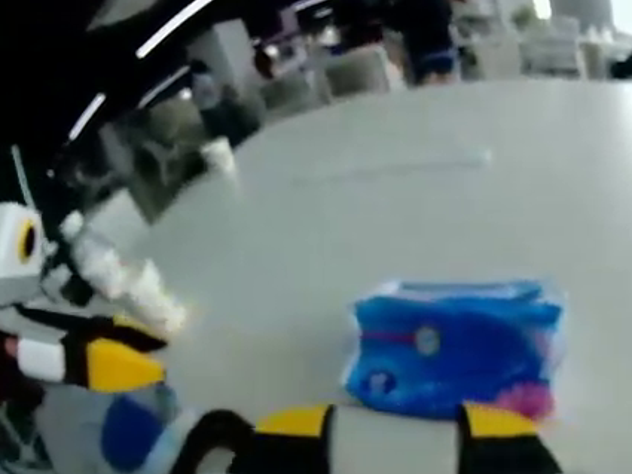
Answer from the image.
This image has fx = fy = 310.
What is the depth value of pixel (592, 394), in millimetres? roughly 114 millimetres
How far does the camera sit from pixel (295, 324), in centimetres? roughly 26.9 centimetres
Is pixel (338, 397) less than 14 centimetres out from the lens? no
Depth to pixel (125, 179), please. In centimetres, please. roughly 367.5 centimetres
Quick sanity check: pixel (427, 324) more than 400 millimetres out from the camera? no
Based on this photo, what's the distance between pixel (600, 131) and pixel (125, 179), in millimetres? roughly 4566 millimetres
